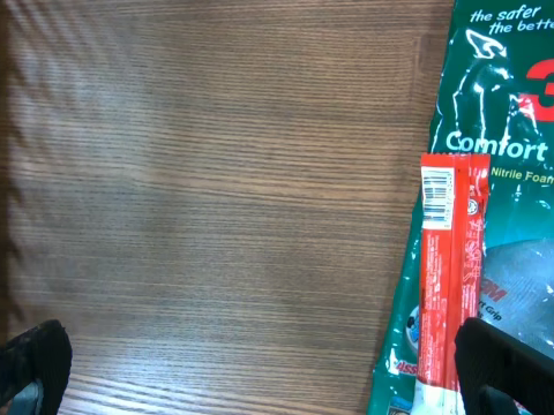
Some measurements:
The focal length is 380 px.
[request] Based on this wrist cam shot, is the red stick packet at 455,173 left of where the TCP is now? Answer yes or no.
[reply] No.
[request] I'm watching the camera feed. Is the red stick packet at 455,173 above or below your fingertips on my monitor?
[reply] In the 2D image, the red stick packet at 455,173 is above the fingertips.
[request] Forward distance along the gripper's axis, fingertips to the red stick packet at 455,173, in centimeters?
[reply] That'd be 10.8 cm.
